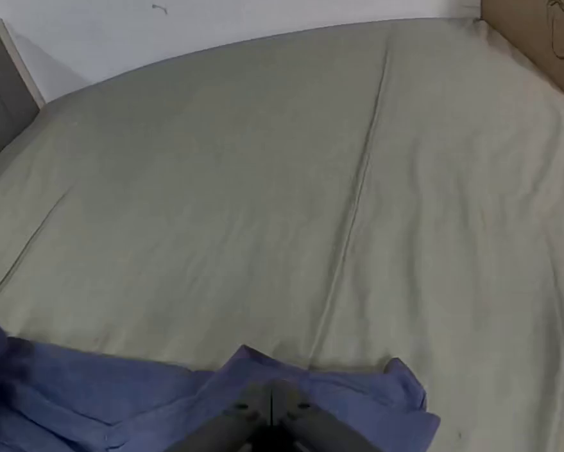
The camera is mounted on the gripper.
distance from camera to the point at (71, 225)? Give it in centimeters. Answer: about 50 centimeters
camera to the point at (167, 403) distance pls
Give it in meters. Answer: about 0.27 meters
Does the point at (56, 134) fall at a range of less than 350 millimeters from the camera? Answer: no
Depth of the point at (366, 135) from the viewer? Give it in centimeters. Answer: about 50 centimeters
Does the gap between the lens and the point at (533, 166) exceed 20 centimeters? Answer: yes
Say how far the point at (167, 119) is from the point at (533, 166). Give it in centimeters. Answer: about 63 centimeters
